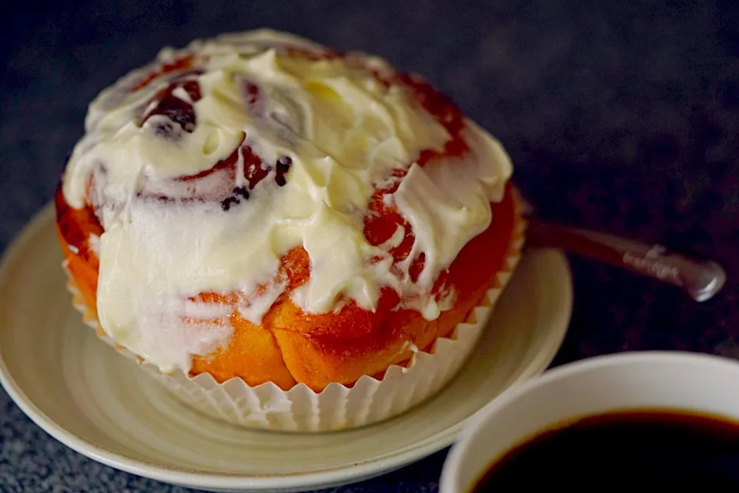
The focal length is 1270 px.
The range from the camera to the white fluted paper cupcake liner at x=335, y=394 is 25.9 centimetres.
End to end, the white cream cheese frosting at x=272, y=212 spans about 8.8 centimetres.
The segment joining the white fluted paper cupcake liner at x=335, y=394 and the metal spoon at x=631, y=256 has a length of 7.6 centimetres.
